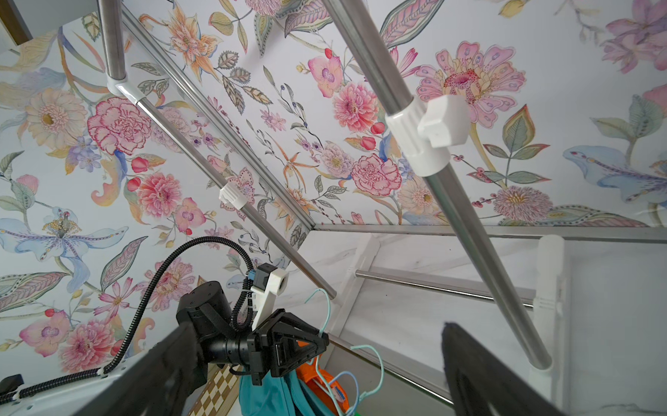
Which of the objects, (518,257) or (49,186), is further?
(49,186)

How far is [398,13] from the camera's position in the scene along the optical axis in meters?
0.380

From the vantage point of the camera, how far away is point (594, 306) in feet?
1.221

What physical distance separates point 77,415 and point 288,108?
665mm

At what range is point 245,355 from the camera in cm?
35.7

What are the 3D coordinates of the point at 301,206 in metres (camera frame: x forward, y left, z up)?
(1.031, 0.137, 0.009)

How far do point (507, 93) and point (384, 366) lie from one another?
0.471 m

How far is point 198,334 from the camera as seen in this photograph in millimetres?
361

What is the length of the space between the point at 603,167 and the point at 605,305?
0.190 m

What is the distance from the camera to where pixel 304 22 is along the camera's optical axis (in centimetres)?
45.4

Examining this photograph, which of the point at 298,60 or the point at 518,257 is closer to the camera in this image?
the point at 518,257

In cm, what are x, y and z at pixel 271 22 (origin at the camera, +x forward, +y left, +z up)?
(48.9, 12.7, 35.4)

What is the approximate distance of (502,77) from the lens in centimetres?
38.0

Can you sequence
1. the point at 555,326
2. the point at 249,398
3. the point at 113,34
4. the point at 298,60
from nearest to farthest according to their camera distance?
the point at 113,34
the point at 555,326
the point at 249,398
the point at 298,60

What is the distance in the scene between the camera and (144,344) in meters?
0.729

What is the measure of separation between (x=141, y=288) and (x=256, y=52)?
71.0 centimetres

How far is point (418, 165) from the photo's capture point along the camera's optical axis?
7.44 inches

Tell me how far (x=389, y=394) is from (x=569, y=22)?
563mm

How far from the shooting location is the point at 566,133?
1.305 ft

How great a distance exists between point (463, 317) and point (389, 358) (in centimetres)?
15.5

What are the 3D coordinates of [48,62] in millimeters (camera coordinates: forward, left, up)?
(600, 759, 361)

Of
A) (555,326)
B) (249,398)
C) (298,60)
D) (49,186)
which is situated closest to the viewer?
(555,326)

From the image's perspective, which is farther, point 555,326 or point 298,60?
point 298,60
